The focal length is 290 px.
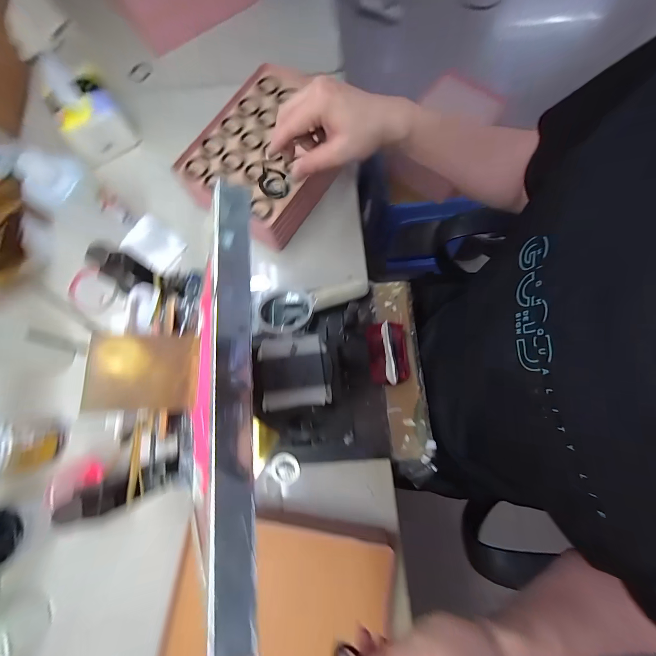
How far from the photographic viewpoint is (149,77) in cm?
54.2

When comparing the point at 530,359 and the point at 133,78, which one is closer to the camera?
the point at 530,359

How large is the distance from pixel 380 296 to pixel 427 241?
0.674m

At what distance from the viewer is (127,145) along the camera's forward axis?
1.662ft

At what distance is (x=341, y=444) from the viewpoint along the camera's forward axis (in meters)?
0.382

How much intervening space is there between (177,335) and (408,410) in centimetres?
30.4

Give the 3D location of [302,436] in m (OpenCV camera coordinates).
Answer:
(-0.035, 0.146, 0.385)

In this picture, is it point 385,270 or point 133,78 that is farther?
point 385,270

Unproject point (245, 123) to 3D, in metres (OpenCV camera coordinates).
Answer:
(-0.128, -0.316, 0.442)

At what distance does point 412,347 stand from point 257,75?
19.39 inches

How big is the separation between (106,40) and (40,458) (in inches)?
29.24

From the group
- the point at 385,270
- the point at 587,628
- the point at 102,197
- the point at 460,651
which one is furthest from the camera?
the point at 385,270

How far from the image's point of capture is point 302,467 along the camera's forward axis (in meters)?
0.383

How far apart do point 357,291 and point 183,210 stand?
0.429m

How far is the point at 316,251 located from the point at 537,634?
0.479m

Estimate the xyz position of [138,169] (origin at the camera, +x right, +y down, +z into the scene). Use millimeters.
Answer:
(-352, -295, 532)

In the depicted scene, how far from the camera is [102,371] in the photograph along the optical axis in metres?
0.236

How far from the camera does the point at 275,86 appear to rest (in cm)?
45.9

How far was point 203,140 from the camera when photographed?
0.437 m

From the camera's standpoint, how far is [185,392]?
0.261 m

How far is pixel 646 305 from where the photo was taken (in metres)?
0.522

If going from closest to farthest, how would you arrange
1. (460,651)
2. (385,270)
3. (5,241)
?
(460,651), (5,241), (385,270)
